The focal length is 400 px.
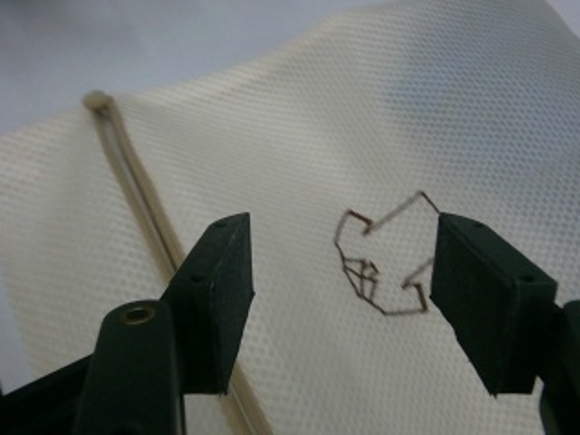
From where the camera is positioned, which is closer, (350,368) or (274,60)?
(350,368)

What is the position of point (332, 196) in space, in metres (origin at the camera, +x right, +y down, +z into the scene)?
(0.023, -0.011, 0.207)

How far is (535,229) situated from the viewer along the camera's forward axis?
0.637 feet

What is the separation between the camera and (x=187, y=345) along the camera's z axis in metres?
0.074

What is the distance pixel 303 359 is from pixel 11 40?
0.236 metres

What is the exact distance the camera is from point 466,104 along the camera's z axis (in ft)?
0.697

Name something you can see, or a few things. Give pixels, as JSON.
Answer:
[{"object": "bent brown wire clip", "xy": [368, 280]}]

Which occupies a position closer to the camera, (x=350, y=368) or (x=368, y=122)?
(x=350, y=368)

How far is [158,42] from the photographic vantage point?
0.241 m

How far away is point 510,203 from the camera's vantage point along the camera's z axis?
0.200 metres

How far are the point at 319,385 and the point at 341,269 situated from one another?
54mm

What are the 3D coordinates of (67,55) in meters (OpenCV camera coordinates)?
(-0.126, -0.092, 0.230)

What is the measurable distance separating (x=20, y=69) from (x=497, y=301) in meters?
0.258

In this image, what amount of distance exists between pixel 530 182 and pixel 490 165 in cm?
2.1

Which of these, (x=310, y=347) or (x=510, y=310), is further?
(x=310, y=347)

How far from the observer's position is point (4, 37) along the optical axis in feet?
0.753

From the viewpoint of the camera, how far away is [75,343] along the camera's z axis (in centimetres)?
17.5

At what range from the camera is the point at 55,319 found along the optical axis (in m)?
0.182
